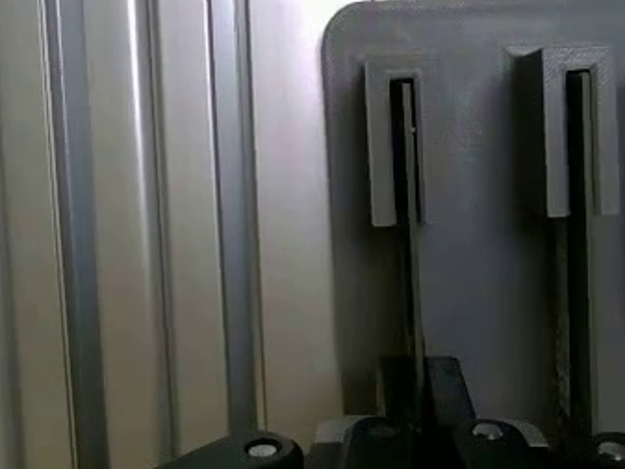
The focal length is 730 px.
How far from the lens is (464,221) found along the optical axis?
172 mm

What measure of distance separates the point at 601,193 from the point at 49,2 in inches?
5.36

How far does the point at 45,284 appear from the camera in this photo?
0.185 m

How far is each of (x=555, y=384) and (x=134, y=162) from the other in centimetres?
11.5

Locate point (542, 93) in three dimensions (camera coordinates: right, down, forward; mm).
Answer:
(47, -29, 144)

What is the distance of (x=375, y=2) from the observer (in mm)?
168

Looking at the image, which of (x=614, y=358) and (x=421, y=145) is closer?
(x=421, y=145)

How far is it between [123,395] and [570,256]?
0.372 ft

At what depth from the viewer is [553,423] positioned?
0.176m

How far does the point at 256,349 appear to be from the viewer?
186mm

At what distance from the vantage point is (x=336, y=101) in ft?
0.565

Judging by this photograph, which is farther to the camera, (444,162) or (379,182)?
(444,162)

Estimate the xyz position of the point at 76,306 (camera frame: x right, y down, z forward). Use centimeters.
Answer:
(-5.8, 1.8, 18.7)

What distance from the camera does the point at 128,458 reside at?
190 mm

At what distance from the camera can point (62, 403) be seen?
18.9 cm

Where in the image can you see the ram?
[408, 236]

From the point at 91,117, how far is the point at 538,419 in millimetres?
131
